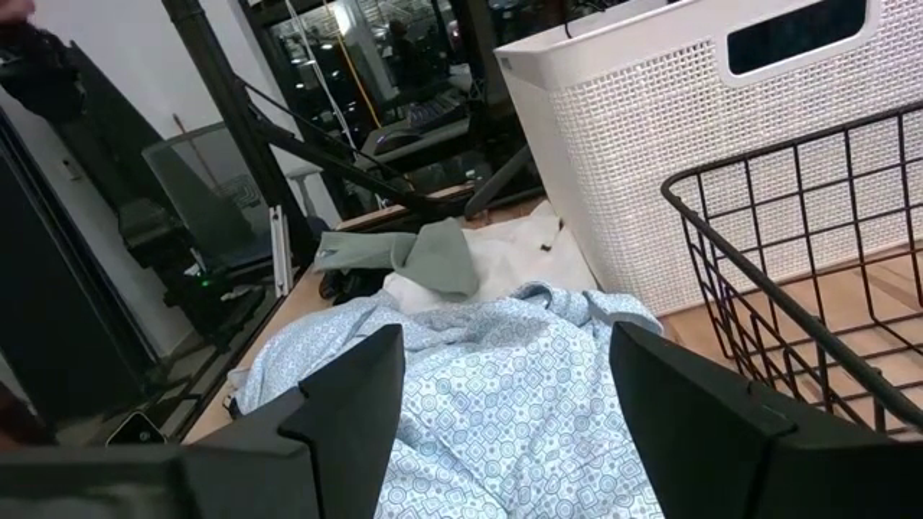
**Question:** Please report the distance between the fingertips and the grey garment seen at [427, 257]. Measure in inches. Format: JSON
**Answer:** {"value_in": 16.3}

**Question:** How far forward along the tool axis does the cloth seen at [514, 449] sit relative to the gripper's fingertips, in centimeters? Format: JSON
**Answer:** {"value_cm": 7.4}

